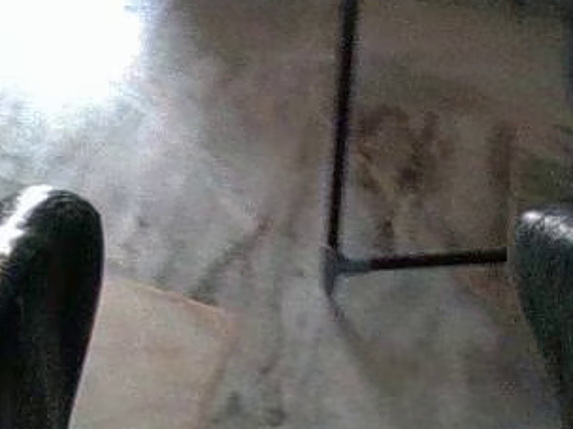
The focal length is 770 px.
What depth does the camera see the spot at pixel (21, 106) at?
1.021 m
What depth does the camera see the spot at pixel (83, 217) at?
0.093 m
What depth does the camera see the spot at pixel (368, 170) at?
1.030 m
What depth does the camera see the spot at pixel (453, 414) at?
0.812 m
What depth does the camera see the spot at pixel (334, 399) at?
0.804 m
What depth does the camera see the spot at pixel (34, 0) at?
1.185 m
